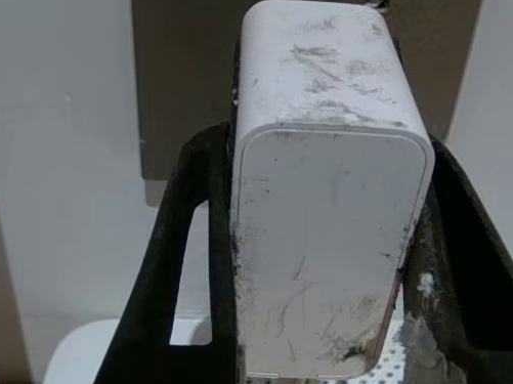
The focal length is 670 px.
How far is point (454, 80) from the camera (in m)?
0.189
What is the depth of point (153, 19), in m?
0.174
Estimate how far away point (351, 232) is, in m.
0.104
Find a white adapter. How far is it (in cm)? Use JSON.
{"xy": [332, 143], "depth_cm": 9.4}
